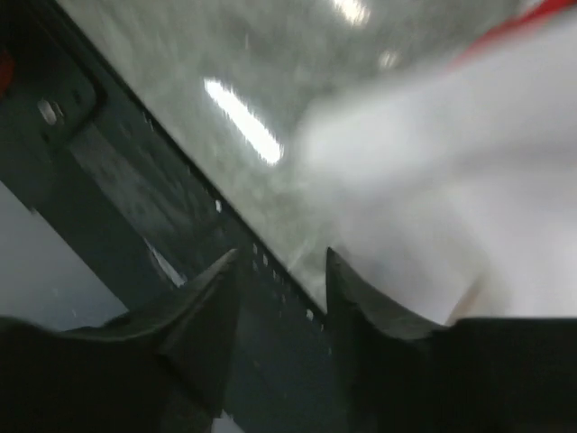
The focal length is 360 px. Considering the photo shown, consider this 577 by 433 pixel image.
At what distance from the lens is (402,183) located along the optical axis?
0.233m

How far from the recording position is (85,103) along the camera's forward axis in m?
0.249

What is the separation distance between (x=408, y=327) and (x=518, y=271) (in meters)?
0.207

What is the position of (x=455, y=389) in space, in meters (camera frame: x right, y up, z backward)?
(0.015, -0.016, -0.033)

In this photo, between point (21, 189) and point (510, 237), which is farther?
point (21, 189)

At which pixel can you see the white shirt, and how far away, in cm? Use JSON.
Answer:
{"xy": [451, 181], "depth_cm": 22.8}

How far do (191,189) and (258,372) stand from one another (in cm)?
15.1

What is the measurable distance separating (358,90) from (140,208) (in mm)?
178

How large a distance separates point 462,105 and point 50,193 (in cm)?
30.3

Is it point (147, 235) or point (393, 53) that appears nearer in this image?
point (393, 53)

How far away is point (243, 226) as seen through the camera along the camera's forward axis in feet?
0.845

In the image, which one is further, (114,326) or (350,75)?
(350,75)

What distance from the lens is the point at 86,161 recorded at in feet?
0.865

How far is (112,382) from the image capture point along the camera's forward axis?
0.051m

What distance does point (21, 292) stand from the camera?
0.996 ft

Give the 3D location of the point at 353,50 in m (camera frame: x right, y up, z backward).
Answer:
(0.036, 0.102, -0.220)

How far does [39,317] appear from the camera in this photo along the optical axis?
11.99 inches

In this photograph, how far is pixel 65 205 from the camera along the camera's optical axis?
274mm
